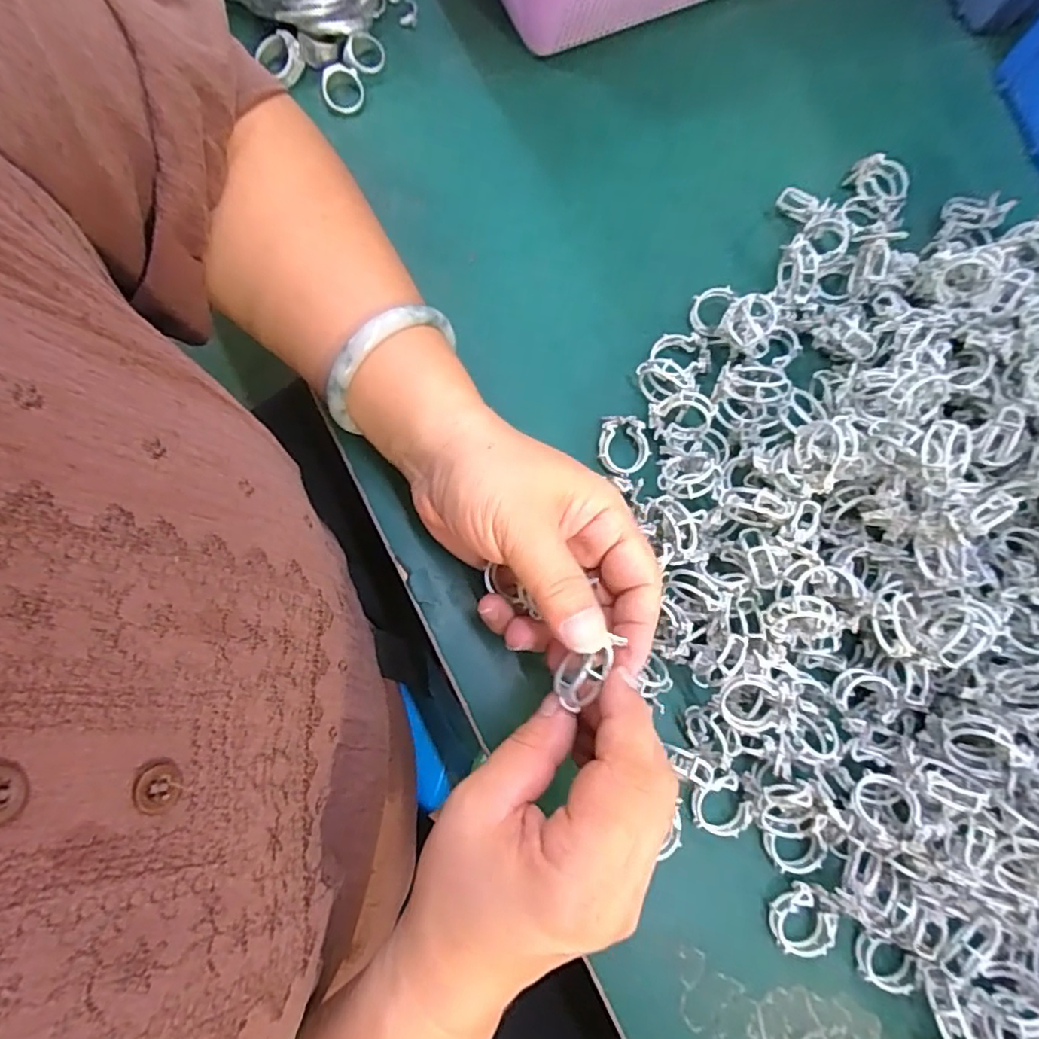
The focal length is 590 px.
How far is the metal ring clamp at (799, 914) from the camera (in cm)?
26.4
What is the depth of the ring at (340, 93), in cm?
34.4
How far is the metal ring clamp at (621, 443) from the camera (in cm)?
30.5
